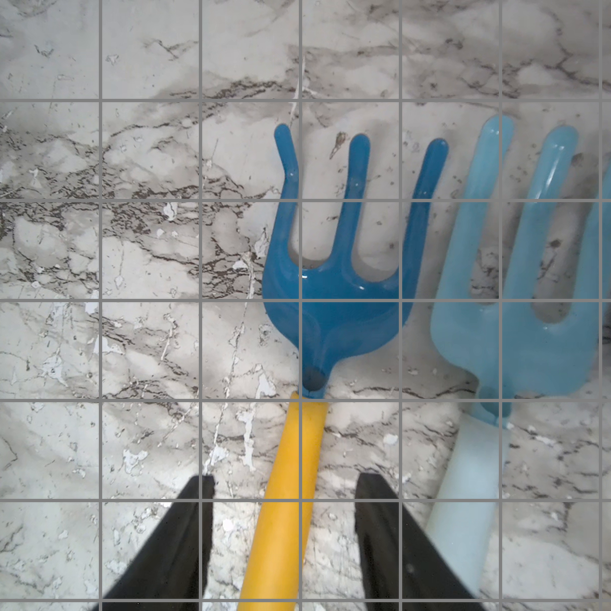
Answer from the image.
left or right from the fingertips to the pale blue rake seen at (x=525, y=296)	right
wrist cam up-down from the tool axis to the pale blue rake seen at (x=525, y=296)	up by 0.025 meters
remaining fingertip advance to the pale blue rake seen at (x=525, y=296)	0.071 meters
